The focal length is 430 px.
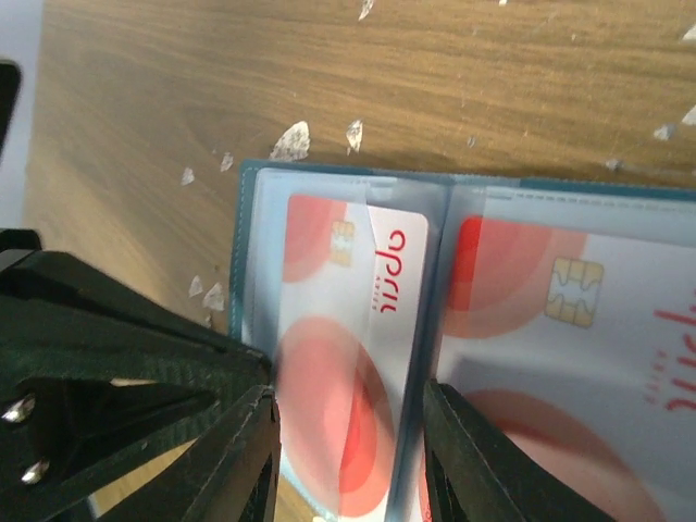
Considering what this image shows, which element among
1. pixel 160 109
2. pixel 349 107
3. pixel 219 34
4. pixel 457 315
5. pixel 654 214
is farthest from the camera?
pixel 160 109

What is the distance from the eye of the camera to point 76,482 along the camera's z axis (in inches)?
4.66

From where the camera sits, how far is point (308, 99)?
0.464 ft

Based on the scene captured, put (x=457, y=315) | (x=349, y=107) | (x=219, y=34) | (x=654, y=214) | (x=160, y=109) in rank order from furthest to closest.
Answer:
(x=160, y=109) > (x=219, y=34) > (x=349, y=107) > (x=457, y=315) > (x=654, y=214)

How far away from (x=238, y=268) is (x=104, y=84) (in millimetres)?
213

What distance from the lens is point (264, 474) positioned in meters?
0.081

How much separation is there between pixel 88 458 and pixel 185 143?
0.453 feet

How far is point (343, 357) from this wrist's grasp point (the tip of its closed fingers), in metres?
0.018

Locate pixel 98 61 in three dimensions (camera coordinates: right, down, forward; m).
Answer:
(-0.172, -0.138, 0.288)

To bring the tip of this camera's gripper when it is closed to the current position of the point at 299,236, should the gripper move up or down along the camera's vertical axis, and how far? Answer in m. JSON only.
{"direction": "up", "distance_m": 0.041}

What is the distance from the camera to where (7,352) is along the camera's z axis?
0.098 meters

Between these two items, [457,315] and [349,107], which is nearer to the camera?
[457,315]

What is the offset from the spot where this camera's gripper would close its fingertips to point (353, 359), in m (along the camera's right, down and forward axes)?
(0.001, -0.008, 0.012)

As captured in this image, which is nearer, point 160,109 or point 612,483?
point 612,483

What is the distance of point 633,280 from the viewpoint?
67 millimetres

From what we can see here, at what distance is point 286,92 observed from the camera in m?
0.150

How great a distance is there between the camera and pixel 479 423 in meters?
0.073

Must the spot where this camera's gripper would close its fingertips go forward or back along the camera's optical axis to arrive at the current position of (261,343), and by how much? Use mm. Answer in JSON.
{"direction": "forward", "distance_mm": 46}

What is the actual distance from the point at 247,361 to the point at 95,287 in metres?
0.051

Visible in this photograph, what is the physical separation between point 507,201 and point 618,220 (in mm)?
20

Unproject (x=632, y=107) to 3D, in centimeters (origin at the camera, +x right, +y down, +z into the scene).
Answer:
(5.3, -2.9, 8.0)

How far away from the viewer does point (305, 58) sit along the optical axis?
0.143 meters

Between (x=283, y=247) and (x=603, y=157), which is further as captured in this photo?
(x=283, y=247)

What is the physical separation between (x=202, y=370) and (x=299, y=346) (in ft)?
0.094

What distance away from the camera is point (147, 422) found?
128 mm

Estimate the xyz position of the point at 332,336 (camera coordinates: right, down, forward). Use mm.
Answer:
(-5, 20, 114)

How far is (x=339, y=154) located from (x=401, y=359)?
6.7 centimetres
